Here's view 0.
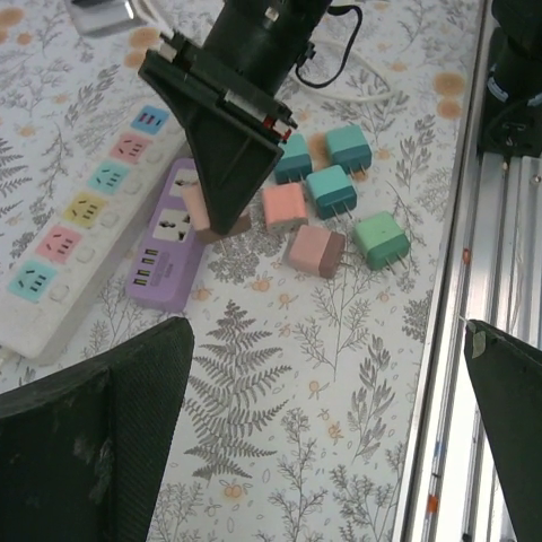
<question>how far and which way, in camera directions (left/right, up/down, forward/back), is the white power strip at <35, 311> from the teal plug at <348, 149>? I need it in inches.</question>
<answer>11.3 left, 6.5 down, 2.8 back</answer>
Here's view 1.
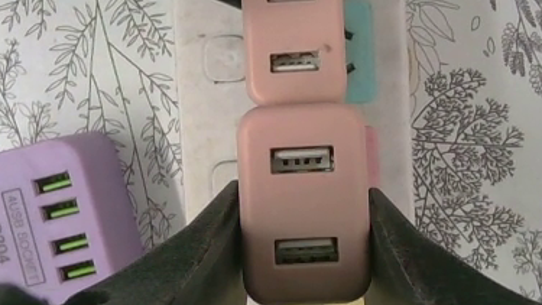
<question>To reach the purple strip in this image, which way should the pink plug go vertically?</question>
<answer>down</answer>
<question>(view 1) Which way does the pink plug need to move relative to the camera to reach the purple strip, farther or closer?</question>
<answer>farther</answer>
